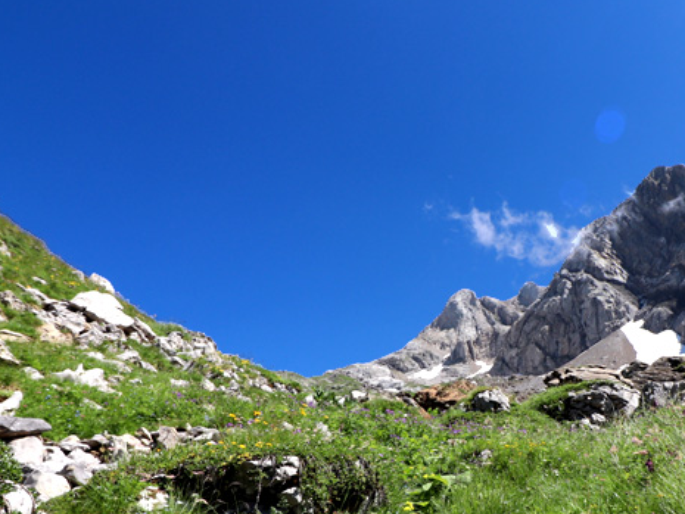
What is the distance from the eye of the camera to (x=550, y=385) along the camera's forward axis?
68.1ft

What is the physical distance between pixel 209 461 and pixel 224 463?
211 mm

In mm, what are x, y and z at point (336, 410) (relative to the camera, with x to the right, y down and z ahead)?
(-12, 3973, 13485)

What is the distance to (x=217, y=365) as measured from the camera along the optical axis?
20399 millimetres

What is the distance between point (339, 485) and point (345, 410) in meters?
6.32

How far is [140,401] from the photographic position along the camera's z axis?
11683 mm

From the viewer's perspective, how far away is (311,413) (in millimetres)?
12566

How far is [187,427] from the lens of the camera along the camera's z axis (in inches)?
422

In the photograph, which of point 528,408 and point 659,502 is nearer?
point 659,502

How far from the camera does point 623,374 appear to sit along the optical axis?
2043 cm

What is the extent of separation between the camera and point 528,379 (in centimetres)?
4886

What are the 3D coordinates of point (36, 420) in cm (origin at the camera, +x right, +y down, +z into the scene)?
(-433, 263, 930)

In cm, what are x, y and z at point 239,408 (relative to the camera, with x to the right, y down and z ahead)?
(-210, 356, 1263)

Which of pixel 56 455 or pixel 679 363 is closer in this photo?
pixel 56 455

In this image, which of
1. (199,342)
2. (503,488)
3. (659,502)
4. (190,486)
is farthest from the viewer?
(199,342)

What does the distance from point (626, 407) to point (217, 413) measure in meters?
11.5

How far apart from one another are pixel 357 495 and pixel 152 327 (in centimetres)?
1715

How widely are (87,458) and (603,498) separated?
6.83 m

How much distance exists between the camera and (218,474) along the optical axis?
750cm

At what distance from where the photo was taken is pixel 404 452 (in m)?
8.43

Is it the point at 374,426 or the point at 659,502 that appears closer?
the point at 659,502

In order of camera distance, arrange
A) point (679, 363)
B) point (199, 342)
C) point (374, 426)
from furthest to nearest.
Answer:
point (199, 342), point (679, 363), point (374, 426)

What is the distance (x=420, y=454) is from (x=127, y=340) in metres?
13.4
